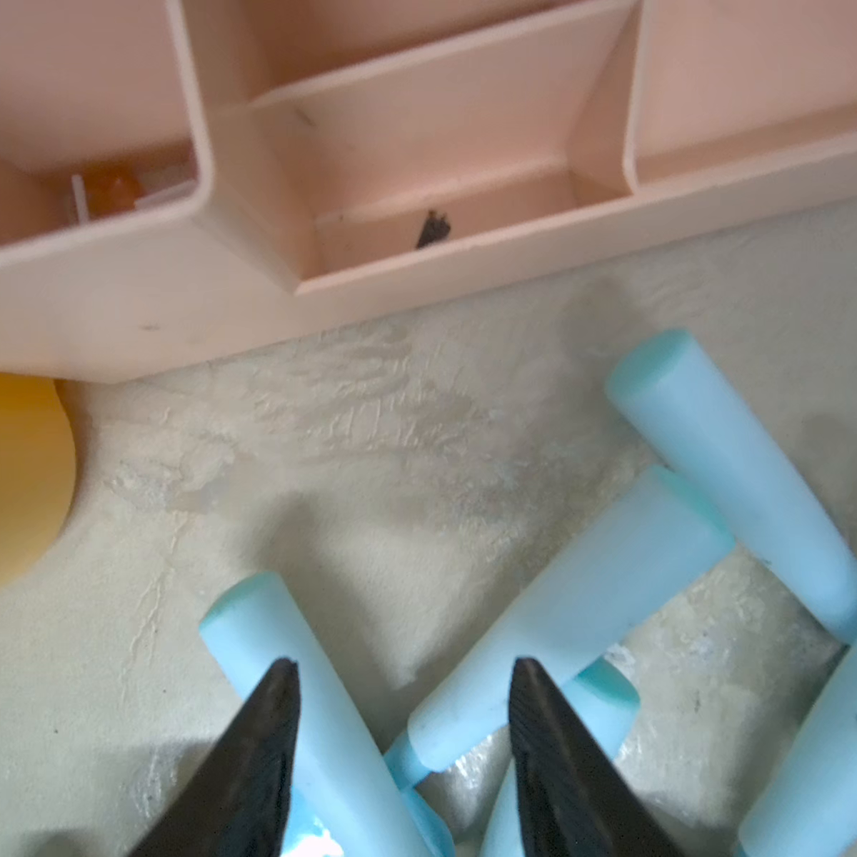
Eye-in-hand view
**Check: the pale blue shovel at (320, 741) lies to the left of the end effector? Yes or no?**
yes

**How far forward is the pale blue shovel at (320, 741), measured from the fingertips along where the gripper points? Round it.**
0.02 m

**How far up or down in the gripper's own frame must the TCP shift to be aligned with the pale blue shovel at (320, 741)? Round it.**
0.04 m down

